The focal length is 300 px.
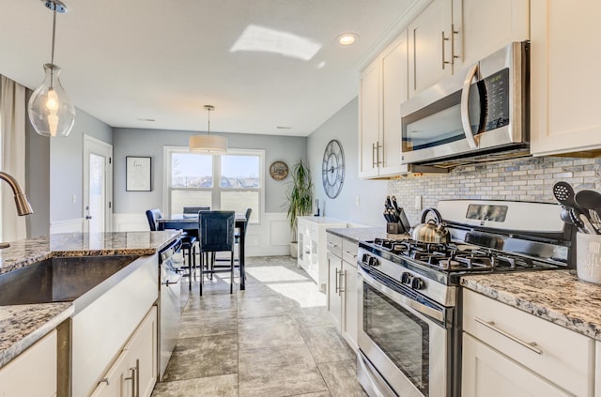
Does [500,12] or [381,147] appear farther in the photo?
[381,147]

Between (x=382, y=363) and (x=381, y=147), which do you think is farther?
(x=381, y=147)

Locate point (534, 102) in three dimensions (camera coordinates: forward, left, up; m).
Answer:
(1.17, -0.91, 0.37)

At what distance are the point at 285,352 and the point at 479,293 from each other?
169 cm

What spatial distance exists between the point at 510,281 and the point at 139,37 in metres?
2.75

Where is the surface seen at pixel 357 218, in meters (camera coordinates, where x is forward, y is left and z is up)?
(3.71, -0.70, -0.24)

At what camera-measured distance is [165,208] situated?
552cm

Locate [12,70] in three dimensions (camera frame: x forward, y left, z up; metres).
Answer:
(2.92, 2.79, 1.24)

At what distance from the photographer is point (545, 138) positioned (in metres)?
1.14

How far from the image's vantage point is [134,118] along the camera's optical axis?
4773mm

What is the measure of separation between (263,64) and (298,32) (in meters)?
0.62

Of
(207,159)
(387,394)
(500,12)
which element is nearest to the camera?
(500,12)

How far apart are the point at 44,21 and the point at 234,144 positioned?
3.76m

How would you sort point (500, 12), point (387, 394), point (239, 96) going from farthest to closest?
point (239, 96) > point (387, 394) > point (500, 12)

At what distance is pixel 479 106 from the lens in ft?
4.46

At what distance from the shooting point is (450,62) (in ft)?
5.22

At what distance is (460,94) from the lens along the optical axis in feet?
4.82

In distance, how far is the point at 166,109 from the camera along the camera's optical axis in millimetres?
4199

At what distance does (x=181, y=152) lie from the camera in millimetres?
5617

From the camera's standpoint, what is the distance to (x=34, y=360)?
0.70m

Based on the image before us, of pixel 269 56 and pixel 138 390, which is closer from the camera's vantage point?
pixel 138 390

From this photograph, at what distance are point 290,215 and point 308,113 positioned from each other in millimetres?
2228

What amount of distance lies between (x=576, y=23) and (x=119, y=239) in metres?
2.46
